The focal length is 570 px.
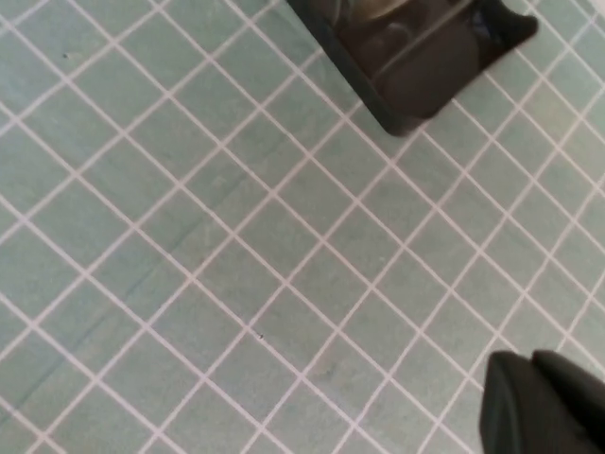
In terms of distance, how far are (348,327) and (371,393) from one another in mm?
48

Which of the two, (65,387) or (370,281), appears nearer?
(65,387)

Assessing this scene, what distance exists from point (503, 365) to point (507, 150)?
39.4 cm

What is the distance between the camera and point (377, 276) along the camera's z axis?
41.4 centimetres

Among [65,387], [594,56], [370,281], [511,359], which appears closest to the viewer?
[511,359]

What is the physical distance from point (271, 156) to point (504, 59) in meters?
0.225

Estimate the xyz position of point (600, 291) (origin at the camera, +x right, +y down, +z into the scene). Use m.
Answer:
(0.247, 0.043, 0.475)

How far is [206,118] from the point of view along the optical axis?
1.282 feet

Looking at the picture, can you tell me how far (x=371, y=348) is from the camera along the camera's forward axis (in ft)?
1.324

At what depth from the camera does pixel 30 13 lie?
0.364m

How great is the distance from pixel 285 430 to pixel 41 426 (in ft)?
0.478

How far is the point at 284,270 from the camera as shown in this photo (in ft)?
1.286

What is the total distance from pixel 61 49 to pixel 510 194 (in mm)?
344

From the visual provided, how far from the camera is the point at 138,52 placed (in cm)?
38.2

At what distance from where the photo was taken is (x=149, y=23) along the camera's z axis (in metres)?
0.387

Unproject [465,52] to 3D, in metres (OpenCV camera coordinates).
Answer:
(0.134, -0.152, 0.471)

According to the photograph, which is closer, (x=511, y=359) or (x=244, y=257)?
(x=511, y=359)

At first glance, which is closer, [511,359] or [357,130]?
[511,359]

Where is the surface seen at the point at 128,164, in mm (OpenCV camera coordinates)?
(-110, -48, 369)

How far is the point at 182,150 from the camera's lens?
1.253 ft

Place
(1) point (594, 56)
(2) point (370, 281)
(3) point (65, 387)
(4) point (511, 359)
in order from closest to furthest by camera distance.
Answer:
(4) point (511, 359) → (3) point (65, 387) → (2) point (370, 281) → (1) point (594, 56)

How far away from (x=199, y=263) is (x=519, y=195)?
26.4 cm

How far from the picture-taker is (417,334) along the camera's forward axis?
417 millimetres
